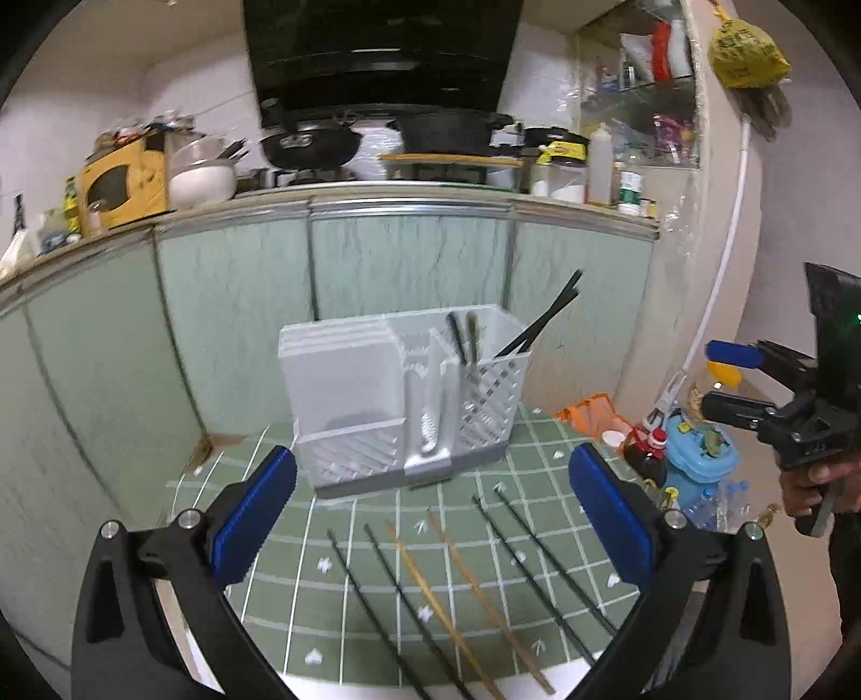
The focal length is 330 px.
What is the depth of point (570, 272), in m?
0.743
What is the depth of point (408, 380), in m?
0.296
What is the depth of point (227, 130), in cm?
91.3
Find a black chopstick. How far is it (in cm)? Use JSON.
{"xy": [383, 635], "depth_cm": 20.8}
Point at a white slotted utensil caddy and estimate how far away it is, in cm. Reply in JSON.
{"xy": [387, 404], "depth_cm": 30.6}
